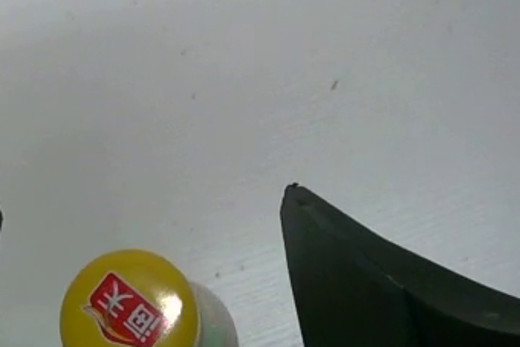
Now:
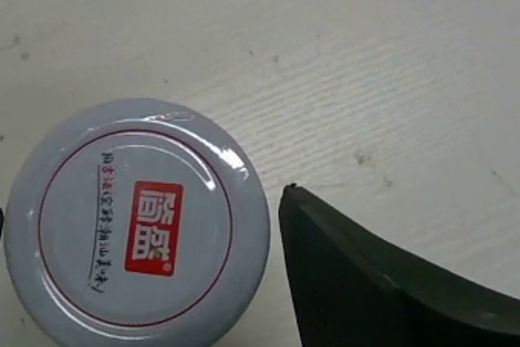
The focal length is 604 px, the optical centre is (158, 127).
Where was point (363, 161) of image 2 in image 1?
out of view
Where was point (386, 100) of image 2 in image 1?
out of view
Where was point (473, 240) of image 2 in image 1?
out of view
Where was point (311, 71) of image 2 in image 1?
out of view
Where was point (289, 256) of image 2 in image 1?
on the gripper
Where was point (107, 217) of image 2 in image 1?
out of view
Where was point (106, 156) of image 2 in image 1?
out of view
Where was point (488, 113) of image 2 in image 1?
out of view
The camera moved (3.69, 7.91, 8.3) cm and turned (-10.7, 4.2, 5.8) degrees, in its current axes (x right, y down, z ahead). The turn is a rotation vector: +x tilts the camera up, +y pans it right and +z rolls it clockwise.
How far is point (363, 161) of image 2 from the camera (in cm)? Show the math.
Same point in image 1: out of view, so can't triangulate
Depth by eye ≈ 22.9 cm
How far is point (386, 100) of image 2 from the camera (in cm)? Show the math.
Same point in image 1: out of view, so can't triangulate
Depth by eye ≈ 23.3 cm
